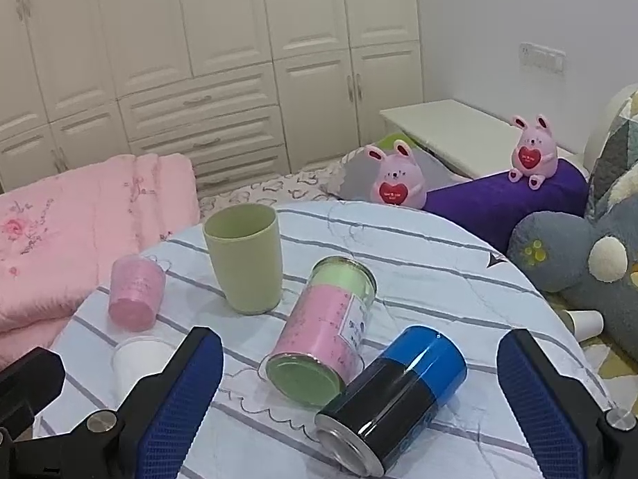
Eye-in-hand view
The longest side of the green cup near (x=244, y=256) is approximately 0.12 m.
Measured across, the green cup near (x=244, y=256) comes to 0.07 m.
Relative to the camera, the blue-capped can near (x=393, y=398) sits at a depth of 0.27 m.
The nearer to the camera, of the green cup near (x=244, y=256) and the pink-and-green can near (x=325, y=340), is the pink-and-green can.
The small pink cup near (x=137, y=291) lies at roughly 0.42 m from the camera.
